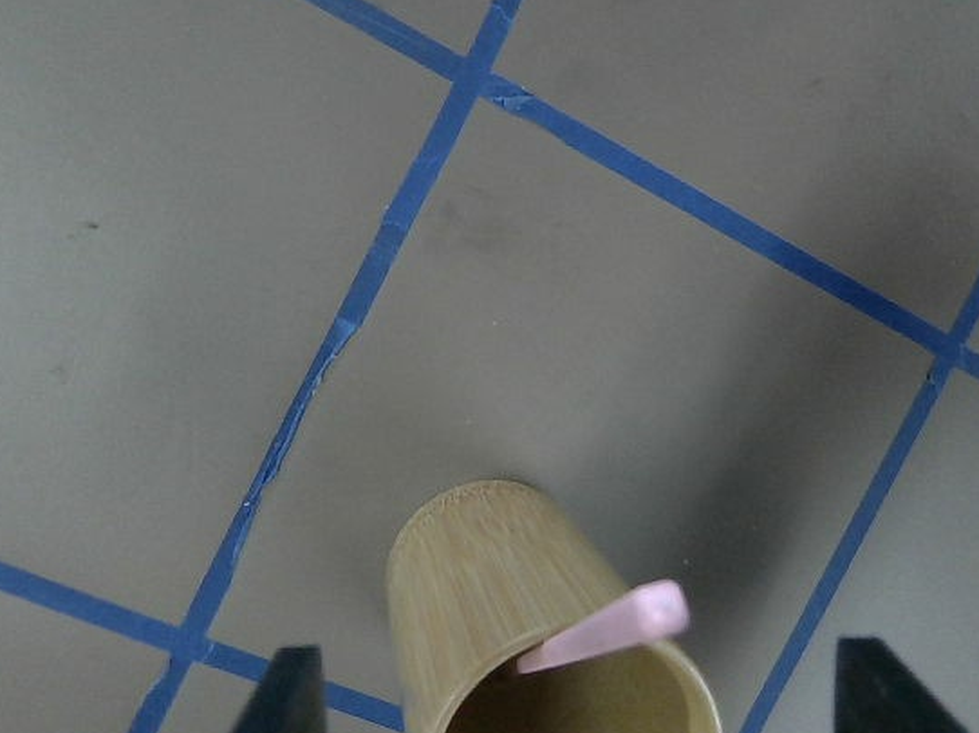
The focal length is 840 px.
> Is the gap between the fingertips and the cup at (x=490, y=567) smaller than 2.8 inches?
No
